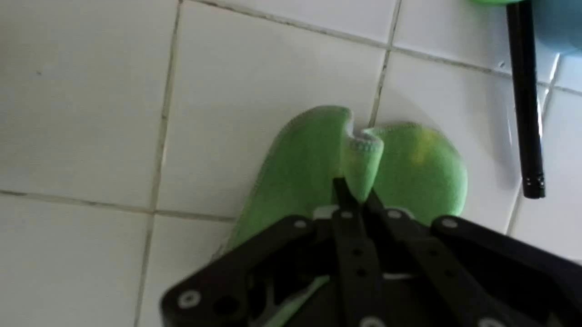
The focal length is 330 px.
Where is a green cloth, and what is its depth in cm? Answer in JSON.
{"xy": [398, 158], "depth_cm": 18.7}
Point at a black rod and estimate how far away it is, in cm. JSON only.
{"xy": [520, 16], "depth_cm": 18.0}
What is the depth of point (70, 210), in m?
0.173
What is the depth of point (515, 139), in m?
0.210
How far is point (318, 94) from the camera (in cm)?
18.4
